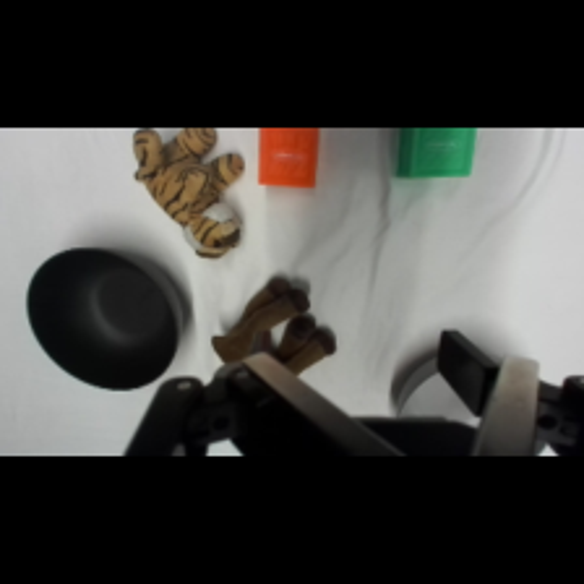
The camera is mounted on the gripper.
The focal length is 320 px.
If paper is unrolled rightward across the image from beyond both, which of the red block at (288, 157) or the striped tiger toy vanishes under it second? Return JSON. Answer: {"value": "the red block"}
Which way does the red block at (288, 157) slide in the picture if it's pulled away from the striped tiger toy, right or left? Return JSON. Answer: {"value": "right"}
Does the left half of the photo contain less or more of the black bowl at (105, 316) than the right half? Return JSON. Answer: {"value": "more"}
